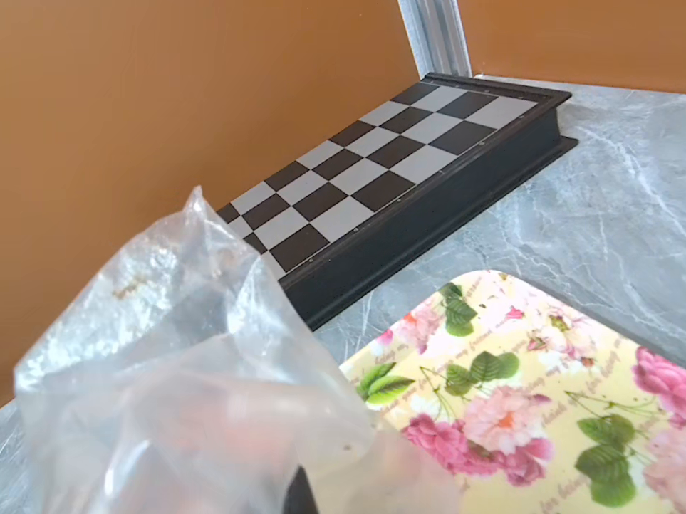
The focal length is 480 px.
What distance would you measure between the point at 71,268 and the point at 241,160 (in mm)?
198

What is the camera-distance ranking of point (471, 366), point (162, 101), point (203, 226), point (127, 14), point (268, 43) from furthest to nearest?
point (268, 43) → point (162, 101) → point (127, 14) → point (471, 366) → point (203, 226)

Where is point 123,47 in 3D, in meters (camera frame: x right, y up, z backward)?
(-0.200, 0.178, -0.400)

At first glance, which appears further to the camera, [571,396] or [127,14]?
[127,14]

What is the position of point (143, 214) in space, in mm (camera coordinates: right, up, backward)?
(-203, 41, -458)

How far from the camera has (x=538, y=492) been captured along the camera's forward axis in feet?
0.671

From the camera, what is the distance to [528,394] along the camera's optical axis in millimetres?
236

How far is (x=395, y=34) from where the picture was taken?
54.2 centimetres

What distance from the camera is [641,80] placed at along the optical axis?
0.419m

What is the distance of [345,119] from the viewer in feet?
1.788

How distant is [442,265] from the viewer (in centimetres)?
32.4

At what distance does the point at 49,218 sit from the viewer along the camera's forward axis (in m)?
0.414

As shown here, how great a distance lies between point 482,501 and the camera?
0.208 metres

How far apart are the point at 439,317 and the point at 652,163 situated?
6.76 inches

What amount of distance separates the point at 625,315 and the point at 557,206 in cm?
9.2

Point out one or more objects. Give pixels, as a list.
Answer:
- bag (187, 431)

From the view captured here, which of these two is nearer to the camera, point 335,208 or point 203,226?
point 203,226

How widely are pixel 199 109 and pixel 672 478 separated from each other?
16.64 inches
